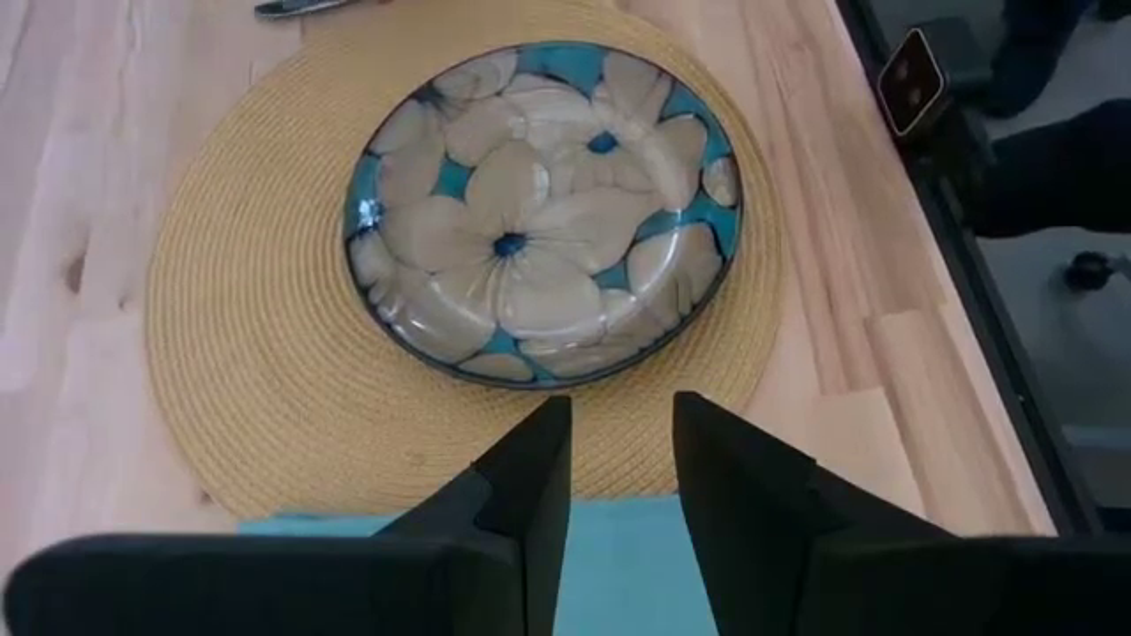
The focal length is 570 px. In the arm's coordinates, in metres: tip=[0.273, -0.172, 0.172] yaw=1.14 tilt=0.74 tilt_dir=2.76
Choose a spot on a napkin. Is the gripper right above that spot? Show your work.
Napkin: at (610, 557)
Spot straight below the gripper: (611, 503)
Error right in the picture ≈ -0.001 m
Error up in the picture ≈ -0.022 m
Picture right, in the arm's axes = (cos(yaw), sin(yaw)) = (cos(1.14), sin(1.14)) = (0.418, 0.909)
Picture up, in the arm's axes = (-sin(yaw), cos(yaw)) = (-0.909, 0.418)
Move = error right × picture right + error up × picture up = -0.001 × (0.418, 0.909) + (-0.022) × (-0.909, 0.418) = (0.020, -0.010) m
Goal = tip + move = (0.273, -0.172) + (0.020, -0.010) = (0.293, -0.182) m
Distance to move = √(0.020² + (-0.010)²) = 0.022 m
Lined up (within 0.02 m)? 0.022 ≥ 0.02, so no
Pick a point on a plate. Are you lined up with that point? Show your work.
Plate: at (539, 204)
Spot straight below the gripper: (611, 503)
Error right in the picture ≈ -0.036 m
Error up in the picture ≈ 0.163 m
Picture right, in the arm's axes = (cos(yaw), sin(yaw)) = (cos(1.14), sin(1.14)) = (0.418, 0.909)
Picture up, in the arm's axes = (-sin(yaw), cos(yaw)) = (-0.909, 0.418)
Move = error right × picture right + error up × picture up = -0.036 × (0.418, 0.909) + 0.163 × (-0.909, 0.418) = (-0.163, 0.035) m
Goal = tip + move = (0.273, -0.172) + (-0.163, 0.035) = (0.110, -0.137) m
Distance to move = √((-0.163)² + 0.035²) = 0.167 m
Lined up (within 0.02 m)? 0.167 ≥ 0.02, so no
